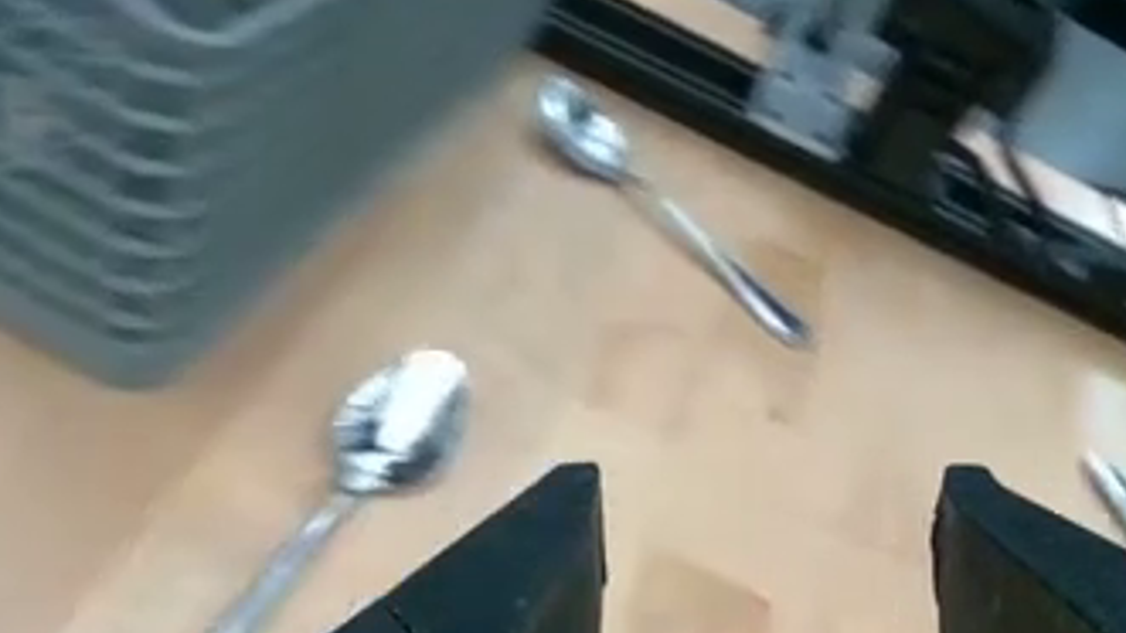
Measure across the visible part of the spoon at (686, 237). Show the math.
Real size ≈ 17.9 cm
Edge pixels: (541, 92), (794, 345)
Size in the image = √((794 - 541)² + (345 - 92)²) = 358 px
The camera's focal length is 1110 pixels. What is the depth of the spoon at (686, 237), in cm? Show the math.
Depth = focal length · real size / size in the image = 1110 · 17.9 / 358 = 55.5 cm
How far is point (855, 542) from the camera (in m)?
0.425
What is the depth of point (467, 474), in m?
0.375
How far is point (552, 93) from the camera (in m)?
0.552
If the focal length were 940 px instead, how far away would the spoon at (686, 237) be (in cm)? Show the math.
Depth = focal length · real size / size in the image = 940 · 17.9 / 358 = 47.0 cm
